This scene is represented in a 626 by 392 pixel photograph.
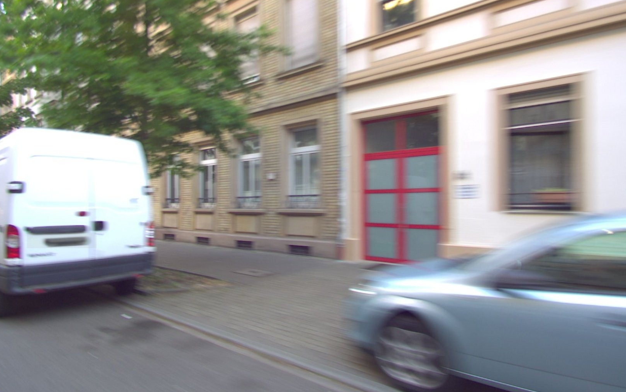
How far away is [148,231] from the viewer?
18.9ft

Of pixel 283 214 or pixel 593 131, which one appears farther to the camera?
pixel 283 214

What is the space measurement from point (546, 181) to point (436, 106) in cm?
242

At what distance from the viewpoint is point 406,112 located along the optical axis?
8274 millimetres

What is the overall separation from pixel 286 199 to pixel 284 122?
6.65ft

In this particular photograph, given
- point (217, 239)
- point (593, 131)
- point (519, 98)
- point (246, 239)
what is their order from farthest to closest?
point (217, 239)
point (246, 239)
point (519, 98)
point (593, 131)

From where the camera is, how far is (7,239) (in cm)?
442

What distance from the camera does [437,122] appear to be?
11.2 meters

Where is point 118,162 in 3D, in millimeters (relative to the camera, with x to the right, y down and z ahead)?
(-2835, -476, 5441)

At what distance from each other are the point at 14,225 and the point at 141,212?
63.5 inches

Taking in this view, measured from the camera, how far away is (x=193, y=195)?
511 inches

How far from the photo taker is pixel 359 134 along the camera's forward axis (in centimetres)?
906

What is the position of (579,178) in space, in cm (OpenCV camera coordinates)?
(468, -31, 711)

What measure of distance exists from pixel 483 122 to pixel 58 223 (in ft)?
23.4

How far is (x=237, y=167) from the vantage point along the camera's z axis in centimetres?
1176

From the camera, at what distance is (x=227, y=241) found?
38.3ft

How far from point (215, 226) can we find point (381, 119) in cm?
632

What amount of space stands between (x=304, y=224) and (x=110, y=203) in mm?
5353

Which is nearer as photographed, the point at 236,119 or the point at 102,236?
the point at 102,236

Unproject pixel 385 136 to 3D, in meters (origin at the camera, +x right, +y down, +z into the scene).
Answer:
(1.90, -1.53, 10.33)

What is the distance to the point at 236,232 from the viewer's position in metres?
11.5

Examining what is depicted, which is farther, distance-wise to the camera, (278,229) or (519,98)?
(278,229)

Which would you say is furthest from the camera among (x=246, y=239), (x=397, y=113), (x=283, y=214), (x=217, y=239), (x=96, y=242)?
(x=217, y=239)
